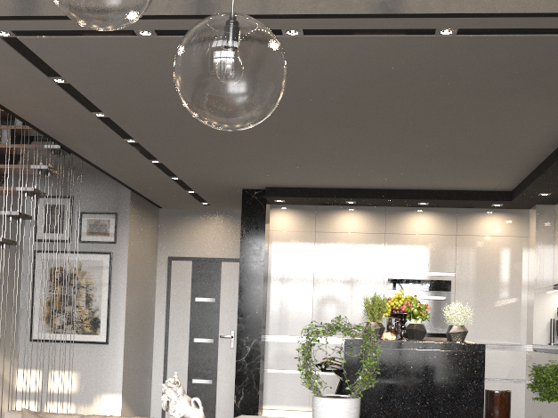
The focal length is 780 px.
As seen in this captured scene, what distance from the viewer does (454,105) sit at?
16.4ft

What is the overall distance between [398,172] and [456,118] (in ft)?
5.80

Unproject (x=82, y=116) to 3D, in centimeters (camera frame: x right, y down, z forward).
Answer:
(-138, -64, 559)

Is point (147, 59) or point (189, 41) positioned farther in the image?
point (147, 59)

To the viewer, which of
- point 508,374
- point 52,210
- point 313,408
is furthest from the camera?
point 52,210

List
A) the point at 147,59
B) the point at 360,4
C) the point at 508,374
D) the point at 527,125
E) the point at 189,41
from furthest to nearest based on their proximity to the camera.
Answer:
the point at 508,374, the point at 527,125, the point at 147,59, the point at 360,4, the point at 189,41

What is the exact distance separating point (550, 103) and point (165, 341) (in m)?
5.85

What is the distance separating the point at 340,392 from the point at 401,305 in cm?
80

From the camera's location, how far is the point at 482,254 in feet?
26.6

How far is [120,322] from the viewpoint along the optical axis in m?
8.26

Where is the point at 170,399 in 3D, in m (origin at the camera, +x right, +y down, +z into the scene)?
(-0.49, 0.85, 3.41)

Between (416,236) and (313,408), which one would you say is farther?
(416,236)

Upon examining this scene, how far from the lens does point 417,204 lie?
26.7ft

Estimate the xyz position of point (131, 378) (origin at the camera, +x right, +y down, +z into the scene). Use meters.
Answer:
(-1.64, 1.87, 8.47)

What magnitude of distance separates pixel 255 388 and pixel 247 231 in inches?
63.4

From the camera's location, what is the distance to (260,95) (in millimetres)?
1600

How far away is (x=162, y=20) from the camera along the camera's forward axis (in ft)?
12.6

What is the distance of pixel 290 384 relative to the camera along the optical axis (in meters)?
8.09

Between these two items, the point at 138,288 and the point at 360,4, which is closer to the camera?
the point at 360,4

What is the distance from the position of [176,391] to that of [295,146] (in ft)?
10.4

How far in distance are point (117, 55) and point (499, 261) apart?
16.7ft

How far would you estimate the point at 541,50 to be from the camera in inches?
159

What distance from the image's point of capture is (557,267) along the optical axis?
7556mm
